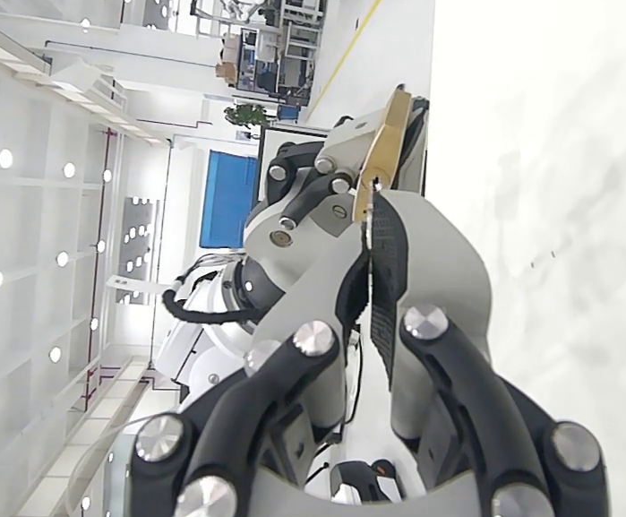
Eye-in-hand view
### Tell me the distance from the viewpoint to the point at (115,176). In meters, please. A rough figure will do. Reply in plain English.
Somewhere near 6.5 m.

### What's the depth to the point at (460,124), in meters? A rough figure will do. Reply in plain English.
Estimated at 0.4 m.

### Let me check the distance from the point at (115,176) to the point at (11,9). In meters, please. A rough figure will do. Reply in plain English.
They're about 2.6 m apart.

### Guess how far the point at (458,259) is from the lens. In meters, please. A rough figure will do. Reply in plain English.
It's 0.1 m away.

